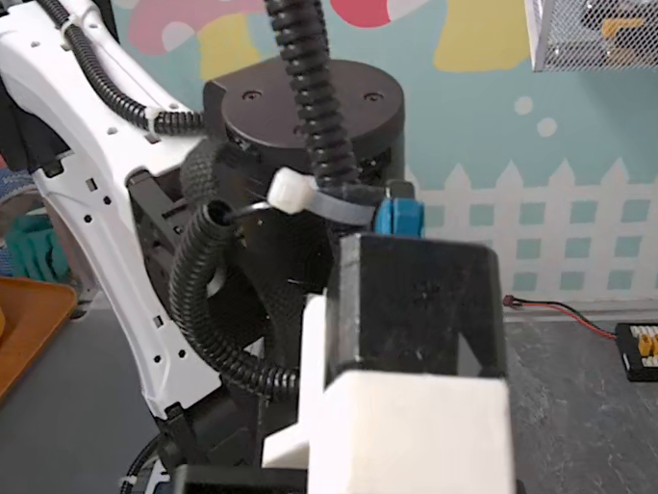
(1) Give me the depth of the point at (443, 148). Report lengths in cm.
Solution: 74.4
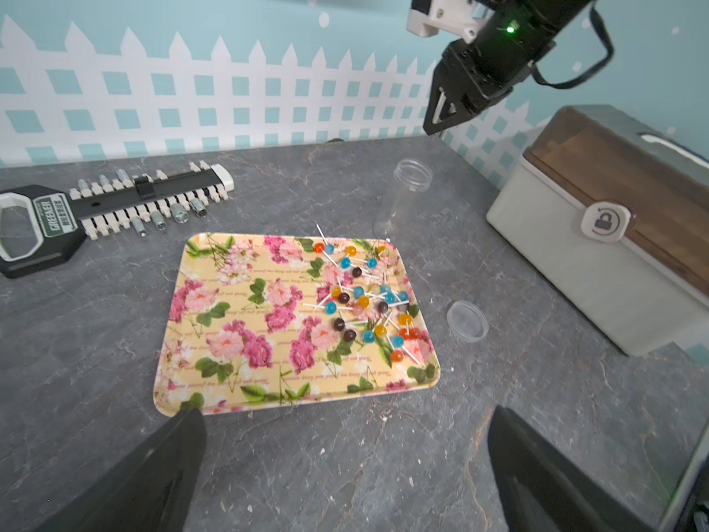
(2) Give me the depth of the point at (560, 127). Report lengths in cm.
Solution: 46.5
